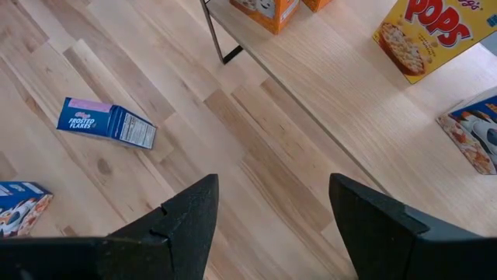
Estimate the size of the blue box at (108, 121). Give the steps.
Real span ≈ 13.1 cm
Endpoints: (62, 111), (154, 132)
Span in pixels = √((154 − 62)² + (132 − 111)²) = 94 px
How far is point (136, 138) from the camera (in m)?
0.366
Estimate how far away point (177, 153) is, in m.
0.422
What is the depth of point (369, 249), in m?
0.076
